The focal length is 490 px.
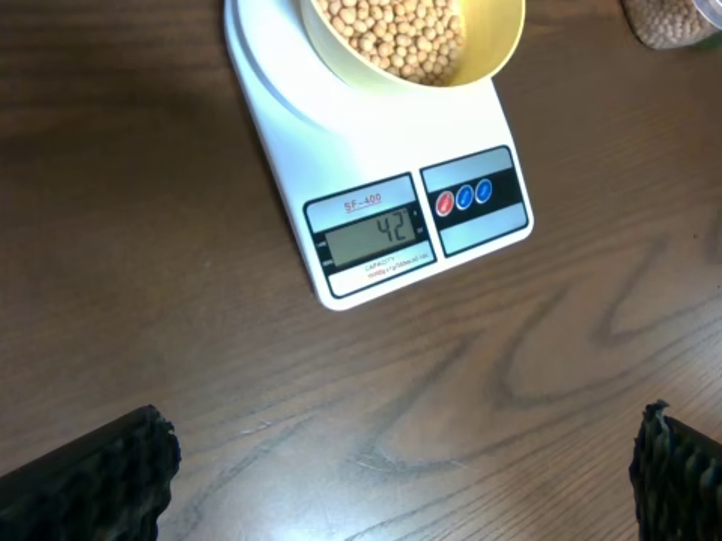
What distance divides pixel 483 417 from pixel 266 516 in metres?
0.139

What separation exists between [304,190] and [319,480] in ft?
0.521

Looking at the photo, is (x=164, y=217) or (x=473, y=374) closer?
(x=164, y=217)

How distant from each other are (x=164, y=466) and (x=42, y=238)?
0.193m

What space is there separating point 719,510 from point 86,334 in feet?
0.849

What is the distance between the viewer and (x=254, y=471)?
26.3 centimetres

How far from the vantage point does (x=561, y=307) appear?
1.089 ft

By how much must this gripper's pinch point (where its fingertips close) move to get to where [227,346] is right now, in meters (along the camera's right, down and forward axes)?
(-0.078, 0.007, 0.171)

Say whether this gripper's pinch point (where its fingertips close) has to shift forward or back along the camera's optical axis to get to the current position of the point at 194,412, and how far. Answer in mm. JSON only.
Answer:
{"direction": "forward", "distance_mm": 163}

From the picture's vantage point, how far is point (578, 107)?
1.168 feet

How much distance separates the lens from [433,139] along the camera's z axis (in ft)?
0.951

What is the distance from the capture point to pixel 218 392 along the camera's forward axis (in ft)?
0.861

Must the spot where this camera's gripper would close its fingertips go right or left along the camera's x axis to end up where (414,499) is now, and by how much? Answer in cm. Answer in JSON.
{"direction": "right", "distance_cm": 2.3}

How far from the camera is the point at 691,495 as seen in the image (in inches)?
2.99

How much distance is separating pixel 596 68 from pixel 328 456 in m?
0.344

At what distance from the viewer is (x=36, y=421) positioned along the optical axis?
0.783ft

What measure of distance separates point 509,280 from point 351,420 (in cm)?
13.8

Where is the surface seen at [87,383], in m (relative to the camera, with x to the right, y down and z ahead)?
(-0.130, 0.054, 0.246)

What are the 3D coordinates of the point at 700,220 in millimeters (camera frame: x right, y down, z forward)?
(286, -43, 383)

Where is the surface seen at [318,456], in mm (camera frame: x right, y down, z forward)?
(-23, 103, 273)

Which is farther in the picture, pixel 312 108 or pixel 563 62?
pixel 563 62

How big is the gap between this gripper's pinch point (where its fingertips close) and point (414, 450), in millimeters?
209

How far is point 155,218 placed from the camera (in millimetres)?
263

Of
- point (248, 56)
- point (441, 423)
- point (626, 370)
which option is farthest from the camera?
point (626, 370)

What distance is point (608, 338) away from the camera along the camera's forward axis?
13.43 inches

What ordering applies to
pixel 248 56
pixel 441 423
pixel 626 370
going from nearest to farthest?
pixel 248 56
pixel 441 423
pixel 626 370

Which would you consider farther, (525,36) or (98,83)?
(525,36)
